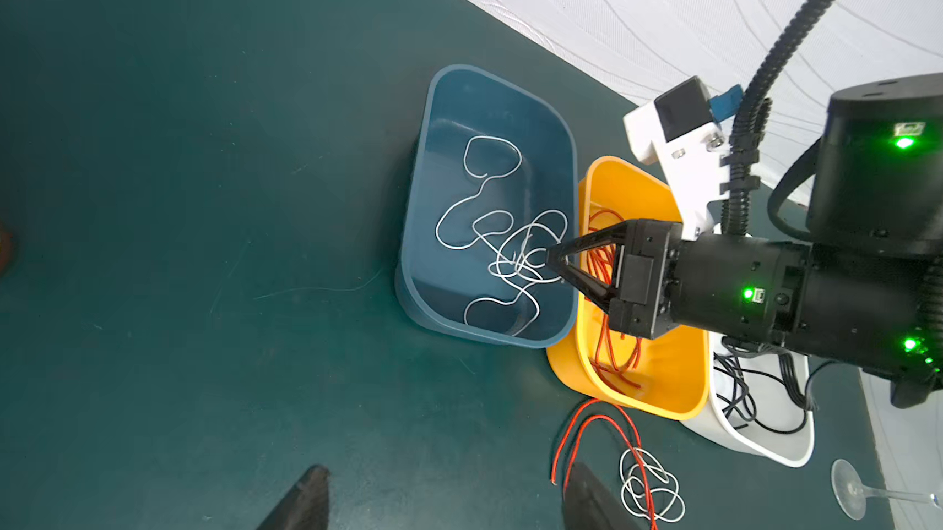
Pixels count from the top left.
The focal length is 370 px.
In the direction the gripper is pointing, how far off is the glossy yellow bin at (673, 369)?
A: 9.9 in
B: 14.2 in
A

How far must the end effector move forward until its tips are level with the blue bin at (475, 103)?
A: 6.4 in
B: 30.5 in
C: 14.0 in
C

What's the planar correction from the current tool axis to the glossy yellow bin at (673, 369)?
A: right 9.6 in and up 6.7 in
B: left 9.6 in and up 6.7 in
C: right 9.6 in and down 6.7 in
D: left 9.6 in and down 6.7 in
C

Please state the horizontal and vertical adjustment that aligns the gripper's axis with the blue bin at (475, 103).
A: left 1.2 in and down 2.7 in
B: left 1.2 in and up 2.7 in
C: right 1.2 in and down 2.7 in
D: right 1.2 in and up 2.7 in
D

